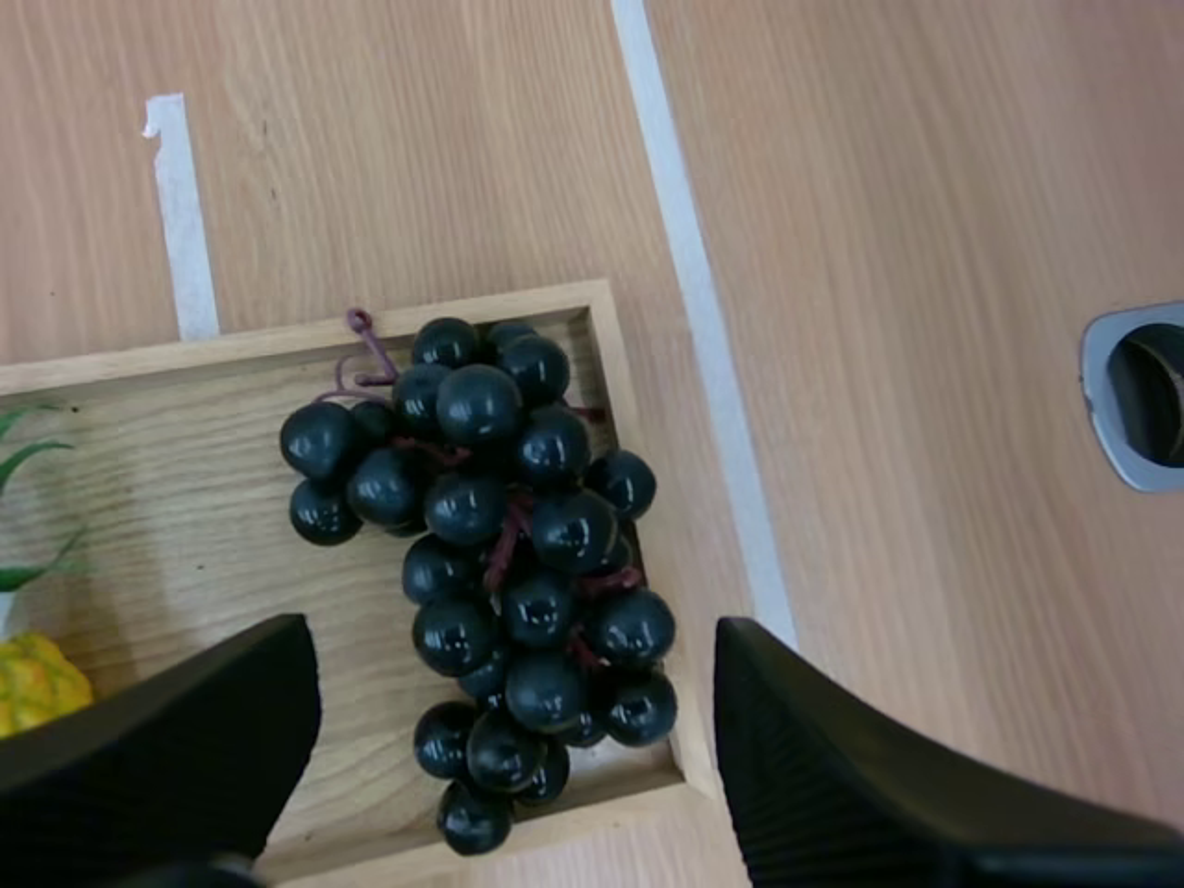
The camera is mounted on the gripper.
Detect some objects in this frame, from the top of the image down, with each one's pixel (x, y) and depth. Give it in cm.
1. wooden tray: [178, 480], 21.5 cm
2. black grape bunch: [524, 576], 18.1 cm
3. yellow pineapple: [39, 685], 17.1 cm

